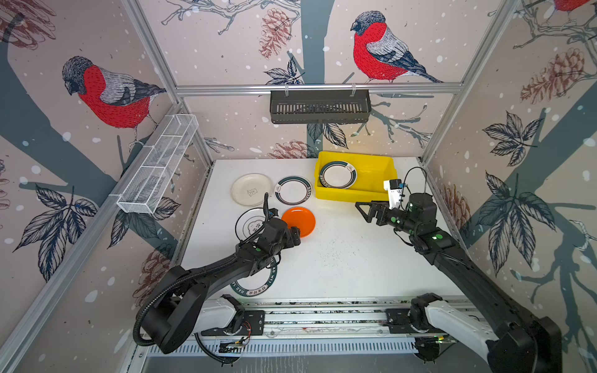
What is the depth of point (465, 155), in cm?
95.4
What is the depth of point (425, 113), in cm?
108.0
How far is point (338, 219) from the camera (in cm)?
100.8
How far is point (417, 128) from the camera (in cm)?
114.7
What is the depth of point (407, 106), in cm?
106.0
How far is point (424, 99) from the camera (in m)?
1.03
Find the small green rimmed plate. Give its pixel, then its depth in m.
(292, 190), 1.110 m
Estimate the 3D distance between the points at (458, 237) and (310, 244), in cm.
66.6
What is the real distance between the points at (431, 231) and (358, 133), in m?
0.69
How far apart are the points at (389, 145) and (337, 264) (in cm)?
71.2
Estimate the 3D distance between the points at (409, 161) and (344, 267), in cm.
71.8
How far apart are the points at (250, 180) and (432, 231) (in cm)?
83.0
